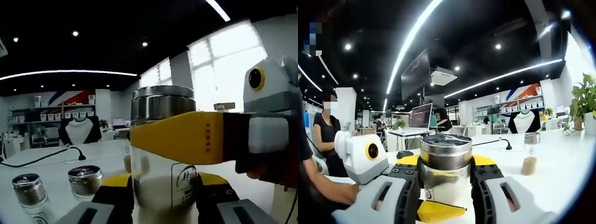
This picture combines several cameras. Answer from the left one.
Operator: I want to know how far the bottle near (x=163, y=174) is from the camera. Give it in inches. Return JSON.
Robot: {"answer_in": 3.0}
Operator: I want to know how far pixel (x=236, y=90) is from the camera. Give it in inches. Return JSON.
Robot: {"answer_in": 71.0}
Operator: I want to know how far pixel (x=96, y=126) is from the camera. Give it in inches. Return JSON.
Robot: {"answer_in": 44.1}
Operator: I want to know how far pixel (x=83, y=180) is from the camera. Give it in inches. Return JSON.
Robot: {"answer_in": 4.0}
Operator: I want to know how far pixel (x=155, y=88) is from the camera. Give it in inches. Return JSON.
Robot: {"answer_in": 3.2}
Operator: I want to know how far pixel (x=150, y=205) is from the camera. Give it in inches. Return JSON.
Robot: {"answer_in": 3.0}
